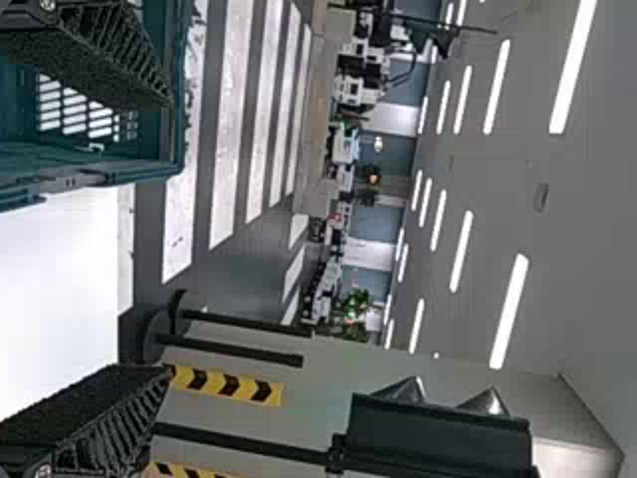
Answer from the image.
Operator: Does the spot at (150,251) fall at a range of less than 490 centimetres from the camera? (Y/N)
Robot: Y
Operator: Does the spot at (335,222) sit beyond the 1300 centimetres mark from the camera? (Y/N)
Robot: N
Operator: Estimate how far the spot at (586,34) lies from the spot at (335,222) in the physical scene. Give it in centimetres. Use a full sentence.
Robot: The distance from the spot at (335,222) to the spot at (586,34) is 754.7 centimetres.
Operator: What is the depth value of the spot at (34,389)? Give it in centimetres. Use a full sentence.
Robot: From the lens, the spot at (34,389) is about 51.1 centimetres away.
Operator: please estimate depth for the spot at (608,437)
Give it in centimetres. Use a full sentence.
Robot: The range from the camera to the spot at (608,437) is 240.0 centimetres.
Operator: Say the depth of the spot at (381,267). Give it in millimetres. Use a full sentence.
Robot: From the lens, the spot at (381,267) is about 11930 millimetres away.
